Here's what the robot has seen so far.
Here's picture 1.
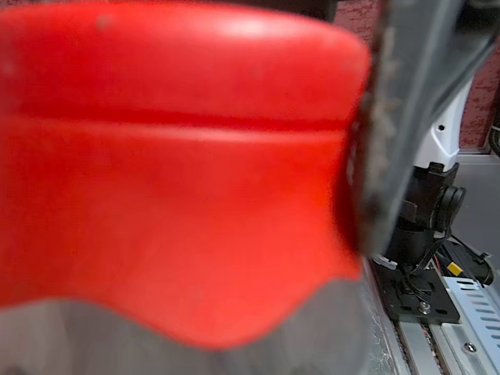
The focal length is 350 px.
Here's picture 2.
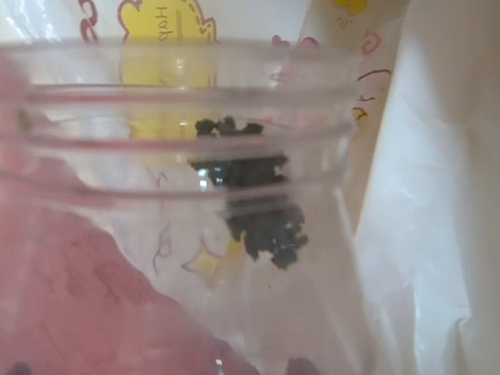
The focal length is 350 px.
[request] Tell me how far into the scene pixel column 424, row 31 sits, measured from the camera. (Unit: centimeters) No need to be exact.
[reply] Approximately 15 cm.
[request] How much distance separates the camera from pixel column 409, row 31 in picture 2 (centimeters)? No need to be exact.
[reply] Approximately 15 cm.
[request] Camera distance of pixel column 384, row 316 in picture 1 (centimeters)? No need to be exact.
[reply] Approximately 48 cm.
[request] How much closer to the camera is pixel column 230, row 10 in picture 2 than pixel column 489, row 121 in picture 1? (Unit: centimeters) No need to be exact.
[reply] 56 cm.
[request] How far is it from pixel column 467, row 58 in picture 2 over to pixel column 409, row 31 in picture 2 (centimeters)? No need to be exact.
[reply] Approximately 2 cm.
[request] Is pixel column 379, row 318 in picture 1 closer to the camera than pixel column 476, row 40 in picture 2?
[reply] No.
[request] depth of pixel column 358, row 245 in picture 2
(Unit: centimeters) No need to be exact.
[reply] Approximately 13 cm.
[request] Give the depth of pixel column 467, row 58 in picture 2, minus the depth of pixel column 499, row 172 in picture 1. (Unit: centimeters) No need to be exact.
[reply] -61 cm.
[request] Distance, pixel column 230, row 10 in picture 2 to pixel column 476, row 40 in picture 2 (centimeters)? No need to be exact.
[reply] Approximately 14 cm.
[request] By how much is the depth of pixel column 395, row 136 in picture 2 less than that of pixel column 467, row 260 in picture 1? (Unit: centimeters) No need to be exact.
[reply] 44 cm.
